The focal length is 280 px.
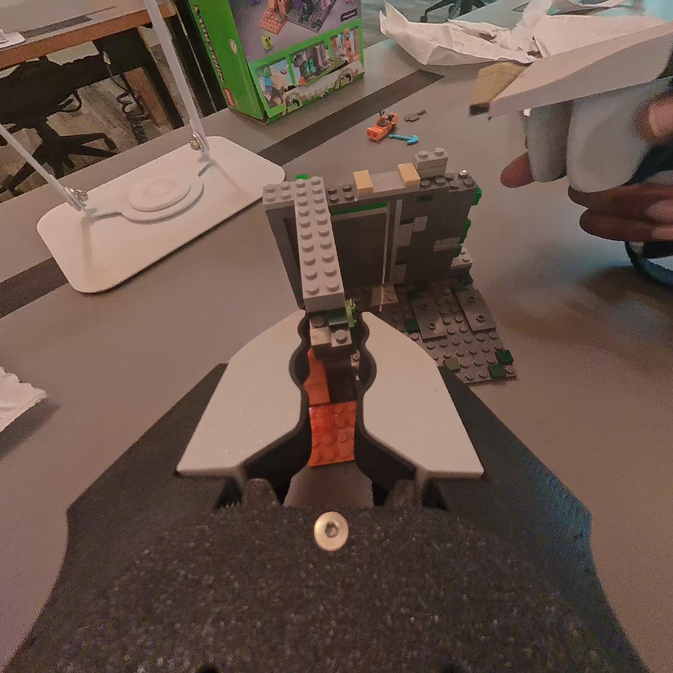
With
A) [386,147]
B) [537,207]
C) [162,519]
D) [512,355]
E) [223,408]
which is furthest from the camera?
[386,147]

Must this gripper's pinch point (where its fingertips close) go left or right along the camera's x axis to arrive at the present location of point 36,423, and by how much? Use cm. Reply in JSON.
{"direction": "left", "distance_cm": 19.1}

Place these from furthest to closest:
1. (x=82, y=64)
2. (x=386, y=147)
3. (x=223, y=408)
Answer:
(x=82, y=64) > (x=386, y=147) > (x=223, y=408)

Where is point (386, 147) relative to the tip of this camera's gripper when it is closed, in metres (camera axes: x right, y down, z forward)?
(0.058, -0.203, 0.174)

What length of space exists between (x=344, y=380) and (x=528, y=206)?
231 mm

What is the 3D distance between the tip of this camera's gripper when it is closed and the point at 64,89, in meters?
1.700

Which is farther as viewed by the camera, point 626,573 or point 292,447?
point 626,573

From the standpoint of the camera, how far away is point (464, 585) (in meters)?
0.043

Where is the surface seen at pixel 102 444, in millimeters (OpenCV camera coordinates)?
(-142, 65, 171)

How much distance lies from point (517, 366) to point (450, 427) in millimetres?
130

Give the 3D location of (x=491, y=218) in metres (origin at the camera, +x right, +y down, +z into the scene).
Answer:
(0.134, -0.102, 0.244)

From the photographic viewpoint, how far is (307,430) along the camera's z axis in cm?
7.6

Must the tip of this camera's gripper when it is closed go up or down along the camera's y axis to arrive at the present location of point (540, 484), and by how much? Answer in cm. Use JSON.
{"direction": "down", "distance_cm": 4.1}

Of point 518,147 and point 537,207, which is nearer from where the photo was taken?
point 537,207

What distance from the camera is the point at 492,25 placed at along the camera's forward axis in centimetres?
52.9

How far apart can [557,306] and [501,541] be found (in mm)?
195

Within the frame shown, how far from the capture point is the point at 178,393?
184 millimetres

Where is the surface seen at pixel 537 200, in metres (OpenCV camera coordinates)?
(0.178, -0.120, 0.250)

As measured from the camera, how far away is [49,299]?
238mm

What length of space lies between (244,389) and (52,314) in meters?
0.252

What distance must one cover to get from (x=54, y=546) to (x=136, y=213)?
270 mm

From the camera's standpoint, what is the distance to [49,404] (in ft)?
0.615

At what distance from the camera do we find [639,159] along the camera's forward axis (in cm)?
12.6

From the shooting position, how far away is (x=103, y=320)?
222 millimetres

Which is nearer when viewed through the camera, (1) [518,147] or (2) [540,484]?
(2) [540,484]

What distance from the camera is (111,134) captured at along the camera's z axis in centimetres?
205.2

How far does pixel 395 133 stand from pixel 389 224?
0.811ft
